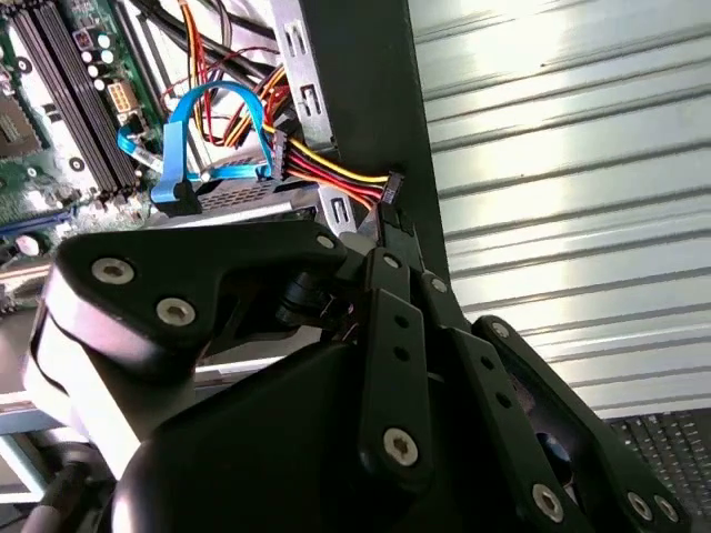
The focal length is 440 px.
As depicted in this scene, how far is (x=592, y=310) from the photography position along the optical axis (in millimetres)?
413

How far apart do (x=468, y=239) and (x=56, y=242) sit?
1.199 feet

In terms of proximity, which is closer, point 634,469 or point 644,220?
point 634,469

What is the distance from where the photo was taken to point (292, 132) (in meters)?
0.172

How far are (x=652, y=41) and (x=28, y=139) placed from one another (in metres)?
0.464

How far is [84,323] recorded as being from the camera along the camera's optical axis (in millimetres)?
70

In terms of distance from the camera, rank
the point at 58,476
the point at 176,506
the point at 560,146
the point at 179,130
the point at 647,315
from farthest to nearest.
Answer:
the point at 58,476
the point at 647,315
the point at 560,146
the point at 179,130
the point at 176,506

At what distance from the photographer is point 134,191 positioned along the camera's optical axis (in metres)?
0.347

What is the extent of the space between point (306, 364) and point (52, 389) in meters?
0.050

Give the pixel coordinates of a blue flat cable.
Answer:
(176, 149)

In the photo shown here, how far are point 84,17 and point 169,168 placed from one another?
0.223 m

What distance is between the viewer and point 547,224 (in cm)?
37.2

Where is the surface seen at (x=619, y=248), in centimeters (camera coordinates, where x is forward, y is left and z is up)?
(37.9, -23.1, 1.4)

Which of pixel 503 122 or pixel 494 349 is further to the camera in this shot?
pixel 503 122

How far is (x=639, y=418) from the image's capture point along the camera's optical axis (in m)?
0.485

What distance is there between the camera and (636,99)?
0.317m

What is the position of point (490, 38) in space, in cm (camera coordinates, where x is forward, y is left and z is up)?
(30.2, -9.5, 15.7)

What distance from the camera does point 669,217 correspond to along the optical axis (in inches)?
14.22
